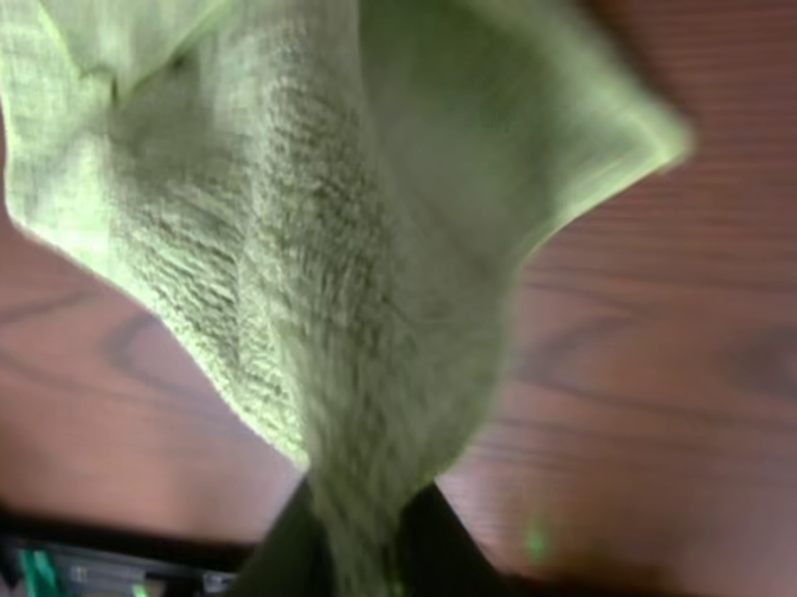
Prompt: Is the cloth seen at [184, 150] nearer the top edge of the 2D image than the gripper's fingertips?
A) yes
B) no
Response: A

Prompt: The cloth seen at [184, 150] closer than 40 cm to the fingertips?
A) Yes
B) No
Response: A

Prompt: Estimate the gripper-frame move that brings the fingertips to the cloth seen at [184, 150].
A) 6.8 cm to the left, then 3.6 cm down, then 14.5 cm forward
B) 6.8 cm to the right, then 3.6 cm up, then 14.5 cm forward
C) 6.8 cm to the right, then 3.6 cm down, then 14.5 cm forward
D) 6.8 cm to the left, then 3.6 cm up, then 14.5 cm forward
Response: D

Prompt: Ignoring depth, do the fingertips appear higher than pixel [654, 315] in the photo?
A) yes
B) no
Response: B

